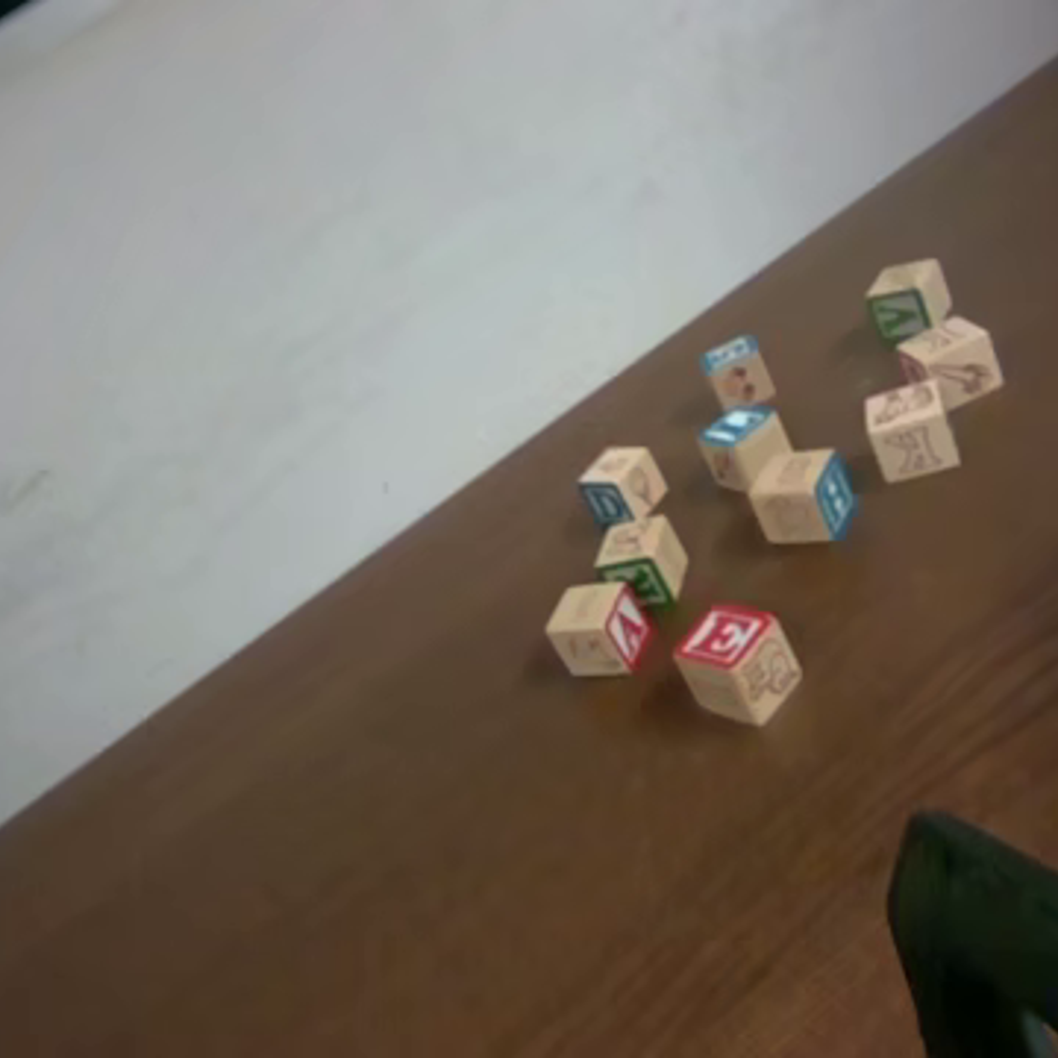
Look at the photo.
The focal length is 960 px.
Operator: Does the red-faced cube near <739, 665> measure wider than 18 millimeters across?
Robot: yes
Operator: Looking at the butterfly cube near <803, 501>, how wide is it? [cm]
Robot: Probably around 5 centimeters.
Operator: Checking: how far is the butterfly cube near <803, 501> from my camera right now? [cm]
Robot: Looks like 41 centimeters.
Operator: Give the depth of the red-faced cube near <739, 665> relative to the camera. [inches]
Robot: It's roughly 14 inches from the lens.
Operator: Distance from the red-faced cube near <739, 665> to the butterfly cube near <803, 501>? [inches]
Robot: Somewhere around 4 inches.
